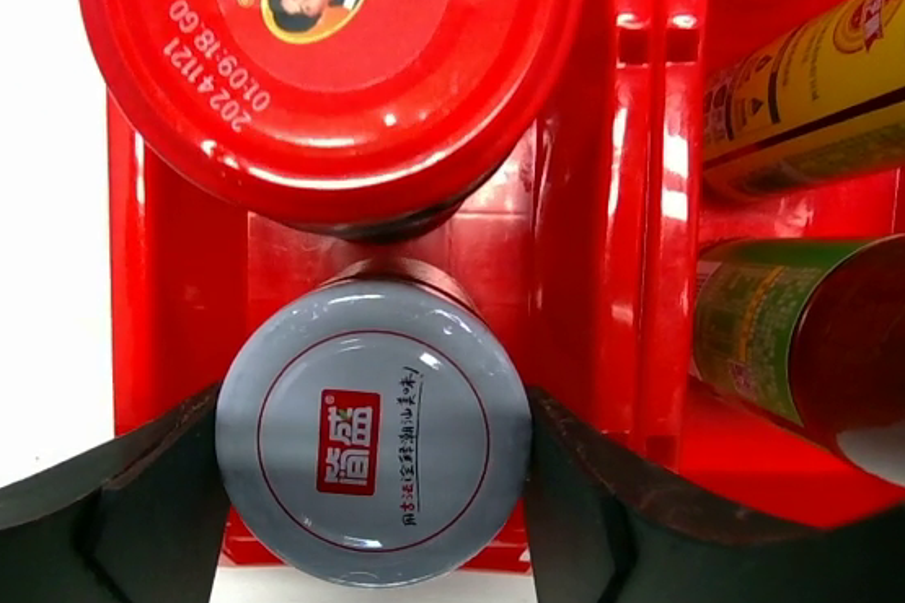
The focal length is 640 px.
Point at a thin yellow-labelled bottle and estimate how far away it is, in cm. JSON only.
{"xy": [821, 82], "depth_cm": 13.6}
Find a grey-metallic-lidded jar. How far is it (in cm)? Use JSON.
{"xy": [374, 440], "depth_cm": 11.5}
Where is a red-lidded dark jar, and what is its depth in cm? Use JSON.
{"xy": [330, 57], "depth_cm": 8.2}
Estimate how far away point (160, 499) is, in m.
0.101
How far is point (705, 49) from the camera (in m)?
0.134
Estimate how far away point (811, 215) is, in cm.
21.2
